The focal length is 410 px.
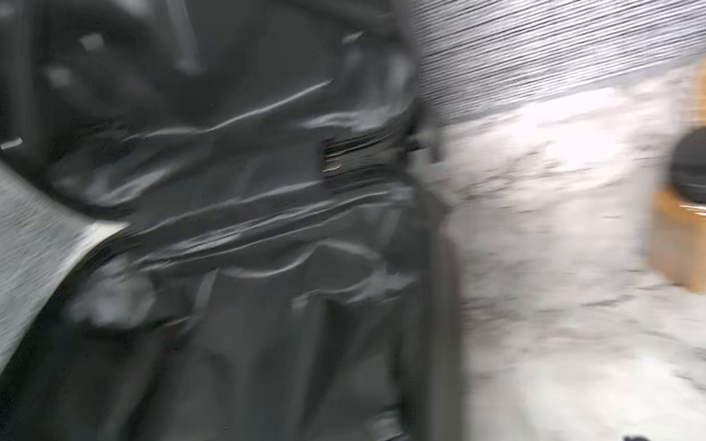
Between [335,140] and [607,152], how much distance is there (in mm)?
243

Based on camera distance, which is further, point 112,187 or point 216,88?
point 112,187

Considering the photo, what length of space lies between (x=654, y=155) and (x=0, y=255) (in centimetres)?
80.5

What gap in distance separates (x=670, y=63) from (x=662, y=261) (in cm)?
22.4

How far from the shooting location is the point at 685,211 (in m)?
0.196

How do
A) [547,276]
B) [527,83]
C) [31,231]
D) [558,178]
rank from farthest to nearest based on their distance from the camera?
[31,231]
[527,83]
[558,178]
[547,276]

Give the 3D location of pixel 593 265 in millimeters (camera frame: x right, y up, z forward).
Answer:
(189, -33, 290)

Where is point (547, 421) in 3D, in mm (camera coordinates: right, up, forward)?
(132, -127, 252)

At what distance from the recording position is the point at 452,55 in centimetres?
43.5

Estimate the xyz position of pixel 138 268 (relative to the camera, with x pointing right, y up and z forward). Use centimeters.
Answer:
(-21.3, -4.7, 46.3)

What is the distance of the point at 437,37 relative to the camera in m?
0.426

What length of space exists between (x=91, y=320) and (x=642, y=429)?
499 millimetres

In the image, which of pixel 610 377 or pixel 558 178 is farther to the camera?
pixel 558 178

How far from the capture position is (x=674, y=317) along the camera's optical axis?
240 millimetres

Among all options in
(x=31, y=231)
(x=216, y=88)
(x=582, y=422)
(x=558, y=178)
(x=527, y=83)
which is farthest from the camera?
(x=31, y=231)

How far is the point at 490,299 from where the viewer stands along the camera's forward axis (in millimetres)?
322

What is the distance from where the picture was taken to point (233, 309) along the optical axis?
16.41 inches

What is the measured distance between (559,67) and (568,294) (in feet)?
0.801

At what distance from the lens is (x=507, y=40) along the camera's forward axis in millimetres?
406

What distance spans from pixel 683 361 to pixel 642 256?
7.6 centimetres

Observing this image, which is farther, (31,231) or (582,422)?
(31,231)

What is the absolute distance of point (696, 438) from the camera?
203 mm

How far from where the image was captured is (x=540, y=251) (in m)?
0.321
